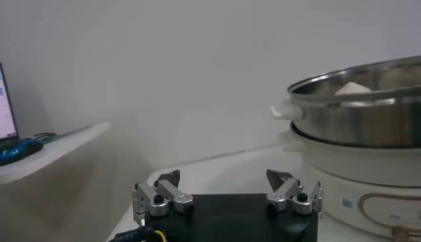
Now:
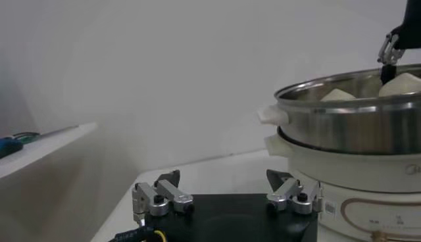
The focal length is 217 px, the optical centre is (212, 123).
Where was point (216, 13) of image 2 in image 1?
[225, 9]
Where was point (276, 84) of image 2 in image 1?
[287, 79]
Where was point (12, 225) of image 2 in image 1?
[35, 221]
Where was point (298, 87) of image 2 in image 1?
[311, 81]
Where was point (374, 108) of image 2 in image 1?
[393, 100]
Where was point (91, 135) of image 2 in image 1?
[105, 134]
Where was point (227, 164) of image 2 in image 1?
[239, 160]
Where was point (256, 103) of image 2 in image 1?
[267, 99]
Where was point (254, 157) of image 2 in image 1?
[267, 153]
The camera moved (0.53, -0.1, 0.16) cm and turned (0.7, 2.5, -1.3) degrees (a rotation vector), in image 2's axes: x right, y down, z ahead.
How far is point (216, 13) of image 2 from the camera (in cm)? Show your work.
Match in image 1: (225, 9)
Lens distortion: small
With the camera's turn undone = (225, 9) rotated by (-0.7, -2.5, 1.3) degrees = (218, 13)
Shift in x = 218 - 216 = 2 px, too small to triangulate
Estimated depth ≈ 64.0 cm
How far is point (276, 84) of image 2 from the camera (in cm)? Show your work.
Match in image 1: (287, 79)
Lens distortion: small
With the camera's turn undone = (287, 79) rotated by (-0.7, -2.5, 1.3) degrees = (277, 84)
Shift in x = 277 - 276 = 1 px, too small to triangulate
Estimated depth ≈ 68.4 cm
